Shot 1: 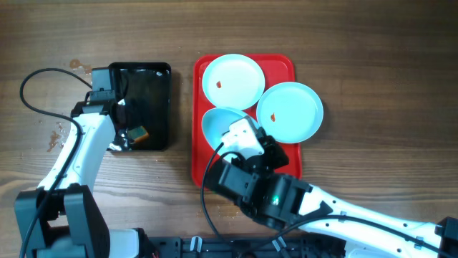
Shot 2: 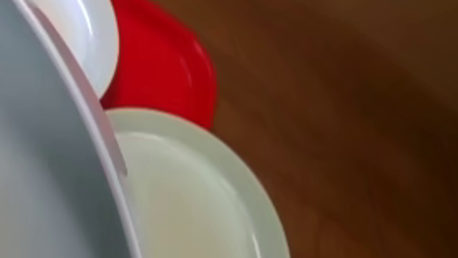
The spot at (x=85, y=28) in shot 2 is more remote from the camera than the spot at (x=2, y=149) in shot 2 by 24.8 centimeters.
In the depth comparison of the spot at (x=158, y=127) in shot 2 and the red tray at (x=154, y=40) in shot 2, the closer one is the spot at (x=158, y=127) in shot 2.
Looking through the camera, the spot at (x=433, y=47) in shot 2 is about 70.4 centimeters away.
